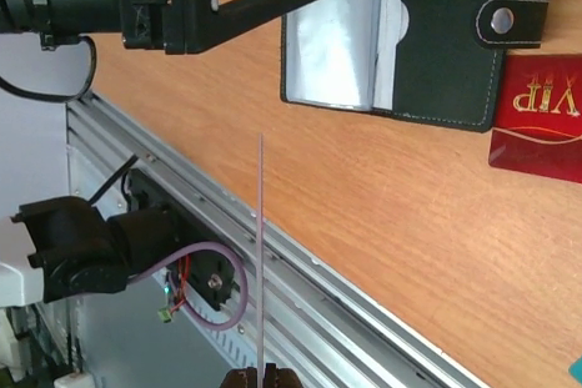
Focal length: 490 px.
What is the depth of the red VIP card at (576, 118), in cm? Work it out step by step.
True span ≈ 5.3 cm
Opposite edges: (574, 181), (579, 56)
Span in the image = √((579 − 574)² + (181 − 56)²) = 125 px
Distance = focal length × true span / span in the image = 490 × 5.3 / 125 = 20.8 cm
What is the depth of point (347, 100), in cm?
29.6
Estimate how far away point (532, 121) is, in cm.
22.6
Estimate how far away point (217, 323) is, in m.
0.45
